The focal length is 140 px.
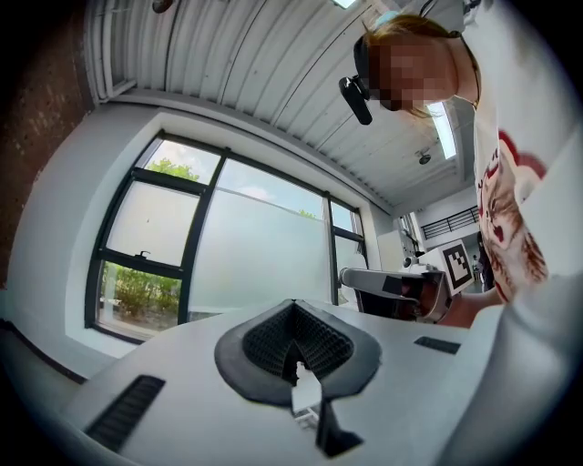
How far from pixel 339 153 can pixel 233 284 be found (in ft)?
7.81

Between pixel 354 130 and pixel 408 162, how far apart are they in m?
1.32

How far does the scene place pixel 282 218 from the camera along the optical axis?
1.81 meters

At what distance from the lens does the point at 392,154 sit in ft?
6.09

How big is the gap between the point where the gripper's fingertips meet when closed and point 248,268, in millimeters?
1369

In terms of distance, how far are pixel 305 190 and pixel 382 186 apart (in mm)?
1850

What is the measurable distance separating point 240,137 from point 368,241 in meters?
2.84

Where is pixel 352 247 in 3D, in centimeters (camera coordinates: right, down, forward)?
(112.7, 29.4, 246.7)

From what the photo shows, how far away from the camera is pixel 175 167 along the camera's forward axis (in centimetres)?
121.6

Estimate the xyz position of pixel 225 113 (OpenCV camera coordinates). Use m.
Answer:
(-0.798, -1.414, 1.237)

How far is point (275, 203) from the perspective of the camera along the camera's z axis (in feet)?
6.03

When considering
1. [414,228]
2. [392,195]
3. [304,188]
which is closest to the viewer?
[304,188]

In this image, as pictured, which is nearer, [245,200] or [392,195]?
[245,200]

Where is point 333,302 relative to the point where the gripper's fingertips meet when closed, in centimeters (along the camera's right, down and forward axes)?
(57.8, 95.6, 166.5)

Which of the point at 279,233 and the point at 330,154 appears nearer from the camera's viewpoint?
the point at 279,233

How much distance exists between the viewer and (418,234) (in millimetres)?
4902

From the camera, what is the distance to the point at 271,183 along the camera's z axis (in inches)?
75.48

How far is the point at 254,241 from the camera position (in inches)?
58.60

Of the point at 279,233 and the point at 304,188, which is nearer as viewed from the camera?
the point at 279,233

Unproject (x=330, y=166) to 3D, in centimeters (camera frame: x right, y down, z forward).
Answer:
(61.0, -106.2, 205.5)

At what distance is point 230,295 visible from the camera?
1.17 m

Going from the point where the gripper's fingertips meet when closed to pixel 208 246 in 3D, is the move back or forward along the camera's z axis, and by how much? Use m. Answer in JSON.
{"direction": "forward", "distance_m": 1.087}

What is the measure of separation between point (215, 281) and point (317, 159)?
205.6 cm

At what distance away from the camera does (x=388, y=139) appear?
1619mm

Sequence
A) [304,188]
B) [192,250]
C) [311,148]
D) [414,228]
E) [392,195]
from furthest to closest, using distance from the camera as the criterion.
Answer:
1. [414,228]
2. [392,195]
3. [304,188]
4. [311,148]
5. [192,250]

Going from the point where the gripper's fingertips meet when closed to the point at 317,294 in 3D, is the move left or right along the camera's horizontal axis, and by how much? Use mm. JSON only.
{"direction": "right", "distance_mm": 329}

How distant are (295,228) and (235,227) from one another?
79.9cm
